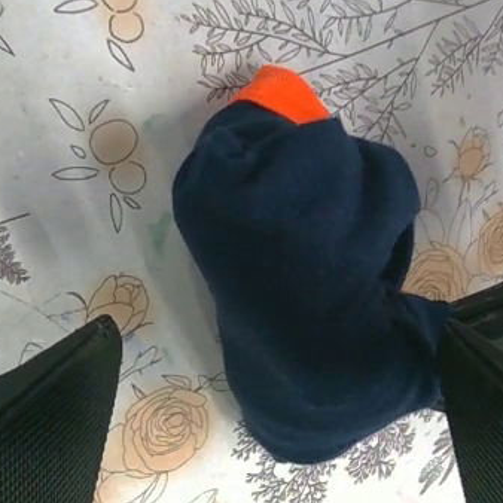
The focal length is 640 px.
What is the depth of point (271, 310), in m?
0.142
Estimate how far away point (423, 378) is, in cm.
16.4
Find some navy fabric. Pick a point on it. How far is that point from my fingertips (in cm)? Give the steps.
Where the fingertips would meet: at (281, 330), depth ≈ 14.9 cm
Navy fabric: at (293, 194), depth ≈ 13.8 cm
Ahead = object depth - fingertip depth = 13.8 - 14.9 = -1.1 cm
Right of the fingertips ≈ 0.3 cm
Down from the fingertips ≈ -3.1 cm
Total distance = √(ahead² + right² + down²) = √((-1.1)² + 0.3² + (-3.1)²) = 3.3 cm
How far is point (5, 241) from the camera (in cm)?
15.4
